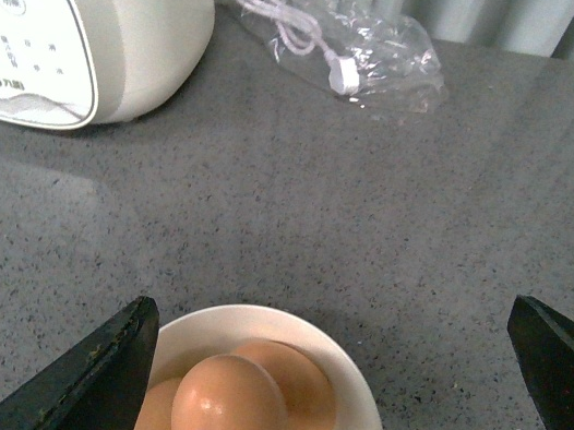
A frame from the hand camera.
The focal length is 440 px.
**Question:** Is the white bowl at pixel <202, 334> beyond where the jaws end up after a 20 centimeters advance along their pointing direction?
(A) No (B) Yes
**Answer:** (A) No

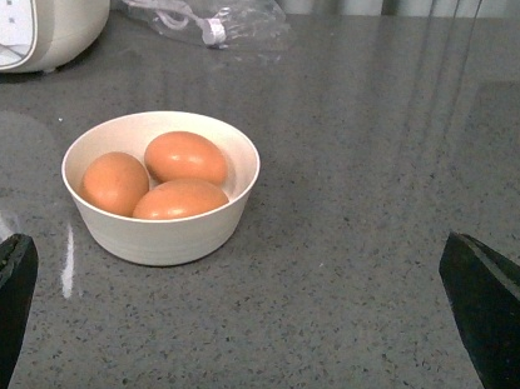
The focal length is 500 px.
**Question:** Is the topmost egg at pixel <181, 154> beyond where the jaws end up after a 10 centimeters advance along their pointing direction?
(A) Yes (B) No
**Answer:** (A) Yes

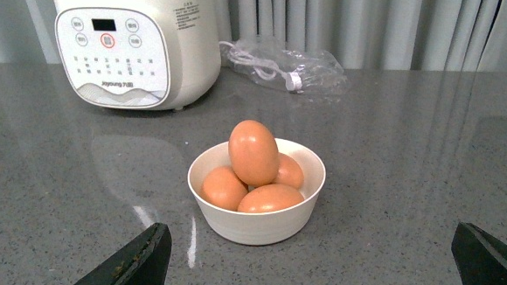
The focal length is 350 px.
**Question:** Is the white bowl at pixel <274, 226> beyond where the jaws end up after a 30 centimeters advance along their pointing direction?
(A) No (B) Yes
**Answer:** (A) No

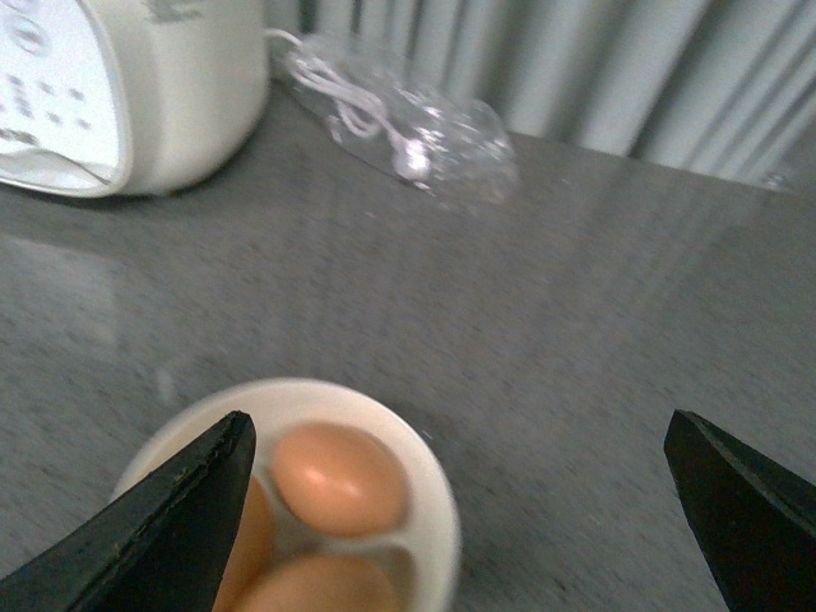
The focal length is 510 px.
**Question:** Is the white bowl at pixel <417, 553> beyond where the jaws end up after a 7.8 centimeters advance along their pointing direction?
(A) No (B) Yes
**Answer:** (A) No

